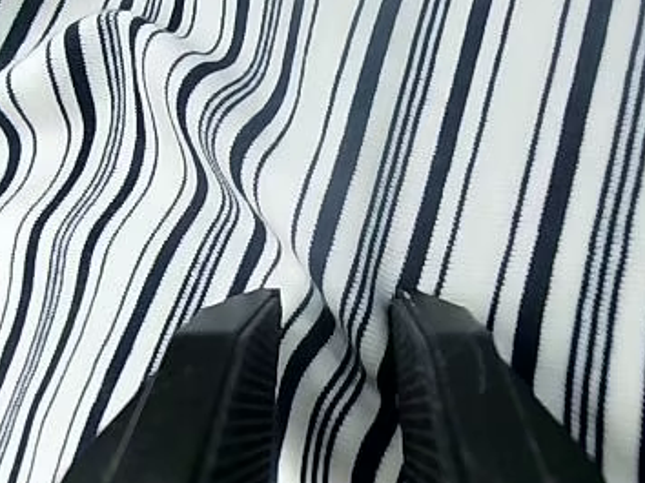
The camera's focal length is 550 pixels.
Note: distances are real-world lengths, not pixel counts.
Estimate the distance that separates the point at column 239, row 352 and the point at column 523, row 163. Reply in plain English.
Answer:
Measured point to point, the point at column 239, row 352 and the point at column 523, row 163 are 6.2 cm apart.
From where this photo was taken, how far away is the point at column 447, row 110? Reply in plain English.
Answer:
Measured from the camera, the point at column 447, row 110 is 10.9 cm away.
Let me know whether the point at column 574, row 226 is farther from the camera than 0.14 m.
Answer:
no
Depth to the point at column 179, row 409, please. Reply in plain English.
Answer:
The point at column 179, row 409 sits 6.2 cm from the camera.
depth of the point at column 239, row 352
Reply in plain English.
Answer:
Seen from the camera, the point at column 239, row 352 lies at a depth of 7.0 cm.
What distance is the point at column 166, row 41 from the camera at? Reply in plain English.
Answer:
The point at column 166, row 41 sits 14.1 cm from the camera.
